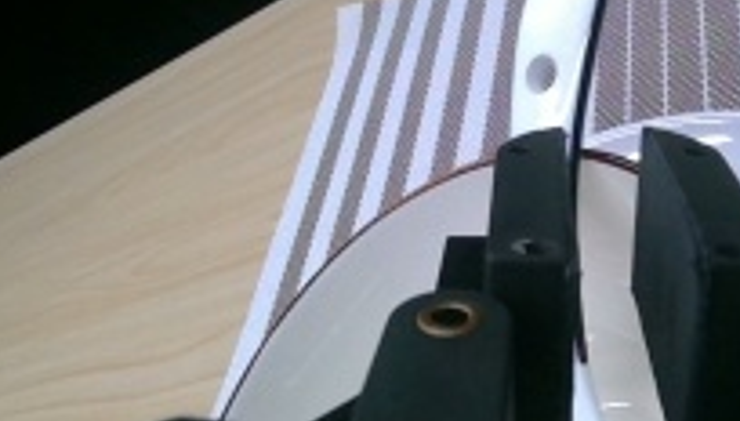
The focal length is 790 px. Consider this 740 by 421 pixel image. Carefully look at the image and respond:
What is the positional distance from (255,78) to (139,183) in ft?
0.294

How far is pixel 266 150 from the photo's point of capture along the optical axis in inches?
15.14

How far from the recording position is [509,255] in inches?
2.96

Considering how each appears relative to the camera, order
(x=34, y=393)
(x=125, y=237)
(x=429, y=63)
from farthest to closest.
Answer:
1. (x=125, y=237)
2. (x=34, y=393)
3. (x=429, y=63)

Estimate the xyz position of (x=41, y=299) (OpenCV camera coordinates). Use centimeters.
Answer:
(-17.4, 4.6, 47.4)

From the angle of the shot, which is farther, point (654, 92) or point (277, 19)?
point (277, 19)

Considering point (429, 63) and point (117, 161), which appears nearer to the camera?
point (429, 63)

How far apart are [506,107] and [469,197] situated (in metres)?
0.131

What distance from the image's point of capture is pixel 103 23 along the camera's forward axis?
1.569 m

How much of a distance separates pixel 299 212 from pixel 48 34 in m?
1.317

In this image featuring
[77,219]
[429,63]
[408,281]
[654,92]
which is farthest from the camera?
[77,219]

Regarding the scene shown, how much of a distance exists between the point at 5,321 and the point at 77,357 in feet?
0.380

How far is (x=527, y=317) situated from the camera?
2.95 inches

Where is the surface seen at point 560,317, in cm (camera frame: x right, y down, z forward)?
(1.8, 1.0, 7.4)

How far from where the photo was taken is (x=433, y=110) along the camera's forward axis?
0.999ft

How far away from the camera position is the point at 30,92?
1.464 m

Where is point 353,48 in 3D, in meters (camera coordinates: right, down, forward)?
(-0.007, -0.077, 0.381)

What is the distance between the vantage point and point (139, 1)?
1.597m

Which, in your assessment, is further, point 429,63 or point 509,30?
point 429,63

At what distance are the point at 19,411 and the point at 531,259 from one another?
390mm

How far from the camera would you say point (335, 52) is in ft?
1.291

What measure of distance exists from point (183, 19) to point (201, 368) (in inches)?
55.37

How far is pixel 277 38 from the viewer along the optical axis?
17.88 inches
